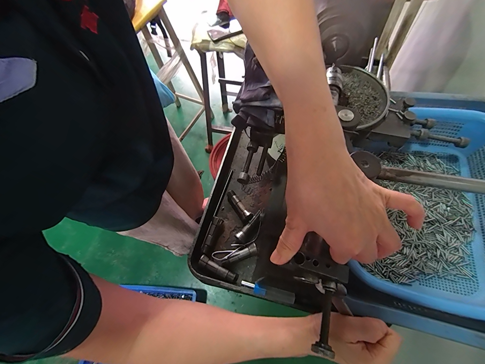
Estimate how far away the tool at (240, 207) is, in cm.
48.6
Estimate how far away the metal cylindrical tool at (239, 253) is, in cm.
43.5
